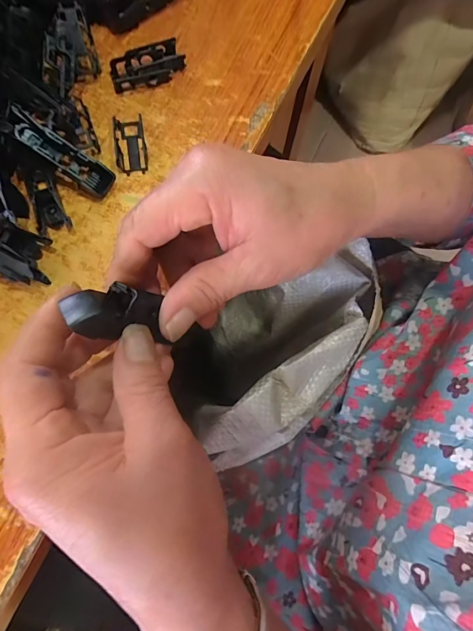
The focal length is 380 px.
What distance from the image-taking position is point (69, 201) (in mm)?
248

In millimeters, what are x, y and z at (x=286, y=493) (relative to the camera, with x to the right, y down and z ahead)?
(47, 165, 350)

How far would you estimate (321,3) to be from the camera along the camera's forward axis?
0.290m

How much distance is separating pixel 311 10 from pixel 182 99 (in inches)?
4.92

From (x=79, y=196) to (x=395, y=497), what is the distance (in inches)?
10.67

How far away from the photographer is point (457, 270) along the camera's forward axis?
0.268 metres

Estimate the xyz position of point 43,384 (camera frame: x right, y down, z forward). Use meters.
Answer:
(-0.077, 0.027, 0.150)

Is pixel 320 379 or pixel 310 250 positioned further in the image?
pixel 320 379

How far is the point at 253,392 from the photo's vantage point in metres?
0.297

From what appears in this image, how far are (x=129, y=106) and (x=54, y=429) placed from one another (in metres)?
0.227

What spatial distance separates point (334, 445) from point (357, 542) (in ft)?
0.313

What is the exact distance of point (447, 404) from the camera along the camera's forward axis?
21.0cm

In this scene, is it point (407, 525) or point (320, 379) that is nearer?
point (407, 525)

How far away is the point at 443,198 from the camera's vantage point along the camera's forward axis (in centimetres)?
22.4

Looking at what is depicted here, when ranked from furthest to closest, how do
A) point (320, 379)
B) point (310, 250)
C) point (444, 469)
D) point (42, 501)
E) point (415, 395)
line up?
point (320, 379)
point (415, 395)
point (444, 469)
point (310, 250)
point (42, 501)

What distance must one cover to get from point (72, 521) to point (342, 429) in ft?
0.795

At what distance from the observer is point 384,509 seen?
222 mm

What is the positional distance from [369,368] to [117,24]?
1.059ft

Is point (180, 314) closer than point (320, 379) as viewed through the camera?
Yes

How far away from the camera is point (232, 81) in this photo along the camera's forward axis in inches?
10.72

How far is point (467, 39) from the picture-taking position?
793 millimetres

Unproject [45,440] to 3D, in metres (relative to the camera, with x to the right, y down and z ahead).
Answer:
(-0.070, 0.046, 0.139)

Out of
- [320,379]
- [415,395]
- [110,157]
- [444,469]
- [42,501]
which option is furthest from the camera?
[320,379]
